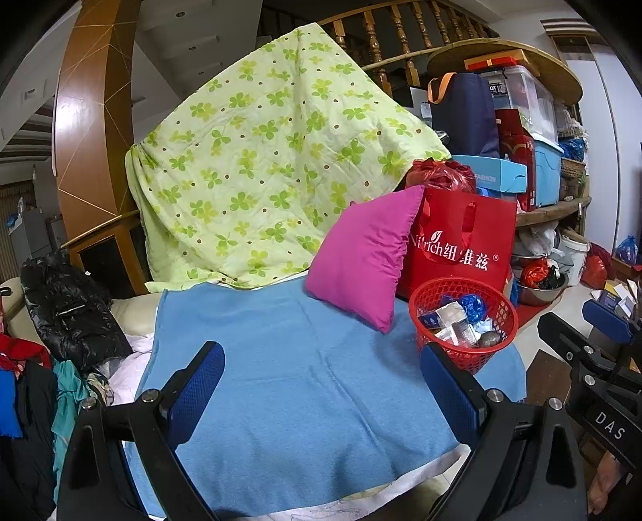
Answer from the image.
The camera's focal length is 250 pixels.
Q: Point 487,382 or point 499,126: which one is nearer the camera?
A: Point 487,382.
Q: I need the actual distance from point 218,405 to point 262,184, not the on-screen one.
A: Close to 100.9 centimeters.
Q: Camera-to-point 356,121 range?
A: Roughly 81.9 centimeters from the viewpoint.
